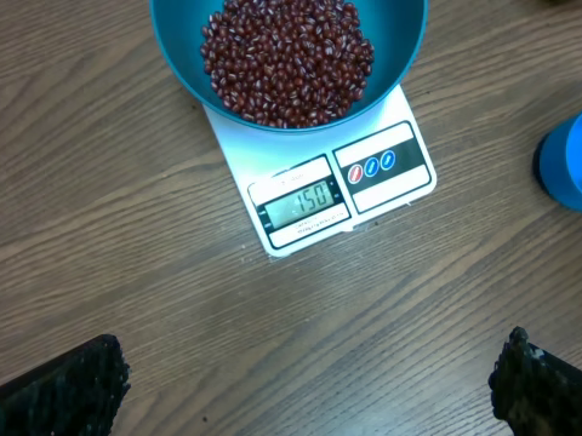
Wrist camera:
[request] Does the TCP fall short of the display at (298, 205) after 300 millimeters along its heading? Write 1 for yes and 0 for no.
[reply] 0
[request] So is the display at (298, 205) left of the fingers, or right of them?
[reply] left
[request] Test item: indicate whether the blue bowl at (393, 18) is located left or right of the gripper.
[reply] right
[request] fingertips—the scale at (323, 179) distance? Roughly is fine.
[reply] 230 millimeters
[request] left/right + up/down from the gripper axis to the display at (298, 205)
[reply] left by 15 millimeters, down by 56 millimeters
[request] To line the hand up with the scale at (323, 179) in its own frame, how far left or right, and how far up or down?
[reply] right by 5 millimeters, down by 38 millimeters
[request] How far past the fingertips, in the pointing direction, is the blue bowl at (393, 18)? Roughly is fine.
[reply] 243 millimeters
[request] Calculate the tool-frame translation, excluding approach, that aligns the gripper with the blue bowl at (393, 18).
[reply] right by 54 millimeters, up by 78 millimeters
